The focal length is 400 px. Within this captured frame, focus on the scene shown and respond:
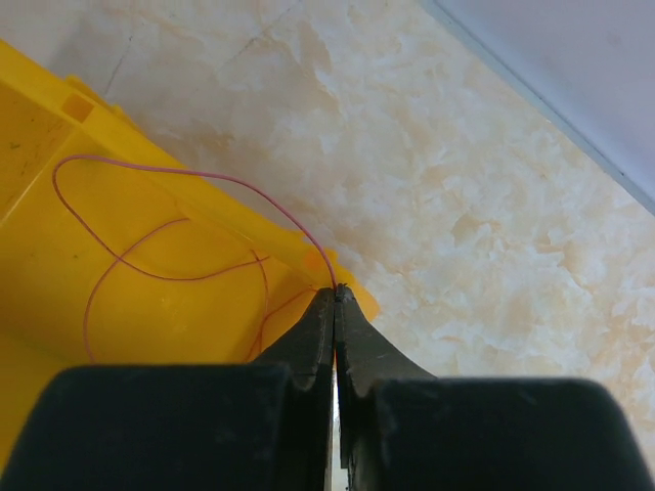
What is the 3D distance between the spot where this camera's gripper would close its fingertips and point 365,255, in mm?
87

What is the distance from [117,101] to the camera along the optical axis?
0.630 feet

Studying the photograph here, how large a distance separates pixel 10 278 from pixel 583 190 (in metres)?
0.336

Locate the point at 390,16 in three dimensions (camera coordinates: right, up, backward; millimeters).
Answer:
(32, 129, -223)

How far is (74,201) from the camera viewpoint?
18.9cm

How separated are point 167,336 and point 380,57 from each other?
190 mm

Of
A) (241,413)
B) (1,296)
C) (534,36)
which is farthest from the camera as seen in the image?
(534,36)

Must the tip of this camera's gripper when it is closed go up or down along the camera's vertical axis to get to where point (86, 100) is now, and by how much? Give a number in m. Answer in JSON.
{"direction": "up", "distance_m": 0.064}

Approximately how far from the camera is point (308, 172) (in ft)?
0.721

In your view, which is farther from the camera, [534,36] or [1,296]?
[534,36]

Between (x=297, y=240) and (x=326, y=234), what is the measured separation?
7.9 cm

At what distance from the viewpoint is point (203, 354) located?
0.211 metres

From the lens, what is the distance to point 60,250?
189mm

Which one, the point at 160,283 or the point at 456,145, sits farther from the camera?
the point at 456,145

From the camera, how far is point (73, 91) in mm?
120

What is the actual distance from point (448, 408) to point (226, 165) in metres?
0.196

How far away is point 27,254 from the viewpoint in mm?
186

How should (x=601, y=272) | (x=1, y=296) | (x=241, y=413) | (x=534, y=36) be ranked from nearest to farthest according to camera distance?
(x=241, y=413) < (x=1, y=296) < (x=534, y=36) < (x=601, y=272)

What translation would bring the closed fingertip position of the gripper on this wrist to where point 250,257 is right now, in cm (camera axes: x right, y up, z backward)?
(-4.4, 1.3, -6.2)

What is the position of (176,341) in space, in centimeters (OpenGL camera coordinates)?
(-8.1, -4.9, -20.7)

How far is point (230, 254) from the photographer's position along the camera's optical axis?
0.686ft

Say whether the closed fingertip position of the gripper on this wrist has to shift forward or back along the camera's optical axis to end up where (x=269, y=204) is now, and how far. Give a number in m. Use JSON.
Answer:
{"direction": "forward", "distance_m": 0.067}

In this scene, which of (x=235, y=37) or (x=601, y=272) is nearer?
(x=235, y=37)

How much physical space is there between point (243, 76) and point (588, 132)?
226mm

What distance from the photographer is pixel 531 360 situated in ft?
0.890

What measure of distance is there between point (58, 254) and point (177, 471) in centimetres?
20.0

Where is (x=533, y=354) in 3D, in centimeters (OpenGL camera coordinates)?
(13.7, -7.4, -27.1)
